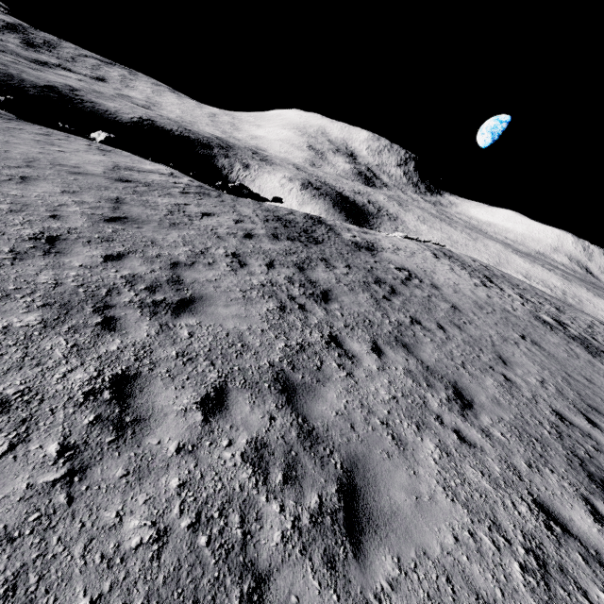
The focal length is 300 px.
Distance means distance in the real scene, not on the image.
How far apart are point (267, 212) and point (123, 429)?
45.7ft

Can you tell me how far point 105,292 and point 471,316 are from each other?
12.5 m

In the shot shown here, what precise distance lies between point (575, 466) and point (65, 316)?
344 inches

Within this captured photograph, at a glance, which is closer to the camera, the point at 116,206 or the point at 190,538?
the point at 190,538

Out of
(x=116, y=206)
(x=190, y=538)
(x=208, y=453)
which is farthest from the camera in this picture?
(x=116, y=206)

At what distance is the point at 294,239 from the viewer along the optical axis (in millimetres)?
12867

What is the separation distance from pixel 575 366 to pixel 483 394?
776 cm

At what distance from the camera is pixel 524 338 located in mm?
12250

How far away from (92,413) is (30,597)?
142 centimetres

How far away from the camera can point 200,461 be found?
3.00m

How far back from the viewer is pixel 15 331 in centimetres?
357

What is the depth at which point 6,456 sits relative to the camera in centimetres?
241

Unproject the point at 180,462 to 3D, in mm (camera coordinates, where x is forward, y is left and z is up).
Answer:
(2902, 1165, -1546)

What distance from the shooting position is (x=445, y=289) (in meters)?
14.9

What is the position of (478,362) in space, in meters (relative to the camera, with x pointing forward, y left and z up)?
(8.34, -4.88, -1.68)

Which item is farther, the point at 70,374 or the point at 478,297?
the point at 478,297

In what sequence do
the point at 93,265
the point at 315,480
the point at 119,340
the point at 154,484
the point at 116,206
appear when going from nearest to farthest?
the point at 154,484, the point at 315,480, the point at 119,340, the point at 93,265, the point at 116,206

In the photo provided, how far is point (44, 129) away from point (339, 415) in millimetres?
18627

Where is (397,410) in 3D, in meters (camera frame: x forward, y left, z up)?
(5.12, -1.63, -1.83)

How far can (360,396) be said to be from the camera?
509cm

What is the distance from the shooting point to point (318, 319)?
710 cm

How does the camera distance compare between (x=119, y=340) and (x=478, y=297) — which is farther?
(x=478, y=297)

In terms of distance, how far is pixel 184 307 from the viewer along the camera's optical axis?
18.0 feet
